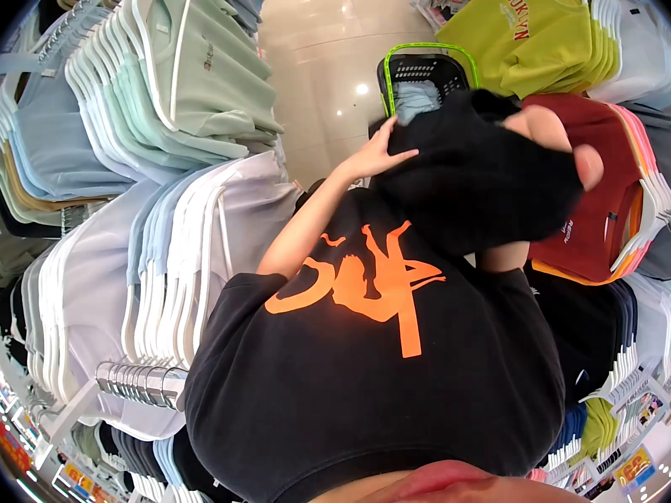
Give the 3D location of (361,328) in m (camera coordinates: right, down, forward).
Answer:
(0.022, 0.067, 0.217)

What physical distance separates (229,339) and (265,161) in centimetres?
44.1

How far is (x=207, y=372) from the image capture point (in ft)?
0.649

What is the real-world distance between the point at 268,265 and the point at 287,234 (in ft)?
0.166

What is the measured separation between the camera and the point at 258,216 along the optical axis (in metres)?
0.570

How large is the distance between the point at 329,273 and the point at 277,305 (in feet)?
0.203

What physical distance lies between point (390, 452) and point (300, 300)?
0.157 meters

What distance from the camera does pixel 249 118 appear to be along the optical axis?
52.7 cm

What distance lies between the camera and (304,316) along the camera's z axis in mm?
229

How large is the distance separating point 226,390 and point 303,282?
13.1cm

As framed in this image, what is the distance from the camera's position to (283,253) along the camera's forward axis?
0.351 m

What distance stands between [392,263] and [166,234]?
32.8 cm

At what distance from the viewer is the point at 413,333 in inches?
8.32

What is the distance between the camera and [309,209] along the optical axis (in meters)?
0.366

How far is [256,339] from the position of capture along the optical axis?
0.221m

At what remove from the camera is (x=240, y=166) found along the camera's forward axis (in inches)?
17.45

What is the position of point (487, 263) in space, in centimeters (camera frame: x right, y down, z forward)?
(19.1, 1.5, 28.8)

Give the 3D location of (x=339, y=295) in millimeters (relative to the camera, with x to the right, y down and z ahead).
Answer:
(4, 41, 243)
